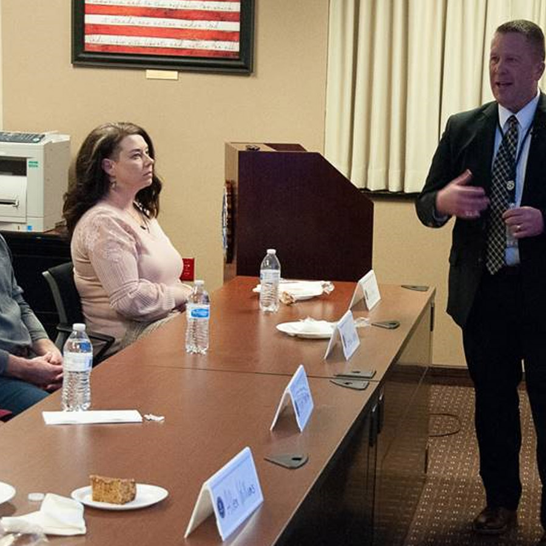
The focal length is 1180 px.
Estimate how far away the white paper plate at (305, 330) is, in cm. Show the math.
Endpoints: (275, 327), (333, 330)
Physical size ≈ 17.5 cm
Size in pixels = √((333 − 275)² + (330 − 327)²) = 58 px
Distance = focal length × physical size / size in pixels = 1180 × 17.5 / 58 = 356.0 cm
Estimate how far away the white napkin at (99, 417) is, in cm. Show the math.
Endpoints: (43, 418), (141, 415)
Physical size ≈ 21.5 cm
Size in pixels = √((141 − 43)² + (418 − 415)²) = 98 px
Distance = focal length × physical size / size in pixels = 1180 × 21.5 / 98 = 258.9 cm
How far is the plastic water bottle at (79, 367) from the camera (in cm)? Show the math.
Endpoints: (78, 323), (76, 412)
Physical size ≈ 20.1 cm
Size in pixels = √((78 − 76)² + (412 − 323)²) = 89 px
Distance = focal length × physical size / size in pixels = 1180 × 20.1 / 89 = 266.5 cm
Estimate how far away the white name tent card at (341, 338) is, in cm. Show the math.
Endpoints: (347, 310), (330, 359)
Physical size ≈ 14.5 cm
Size in pixels = √((347 − 330)² + (359 − 310)²) = 52 px
Distance = focal length × physical size / size in pixels = 1180 × 14.5 / 52 = 329.0 cm
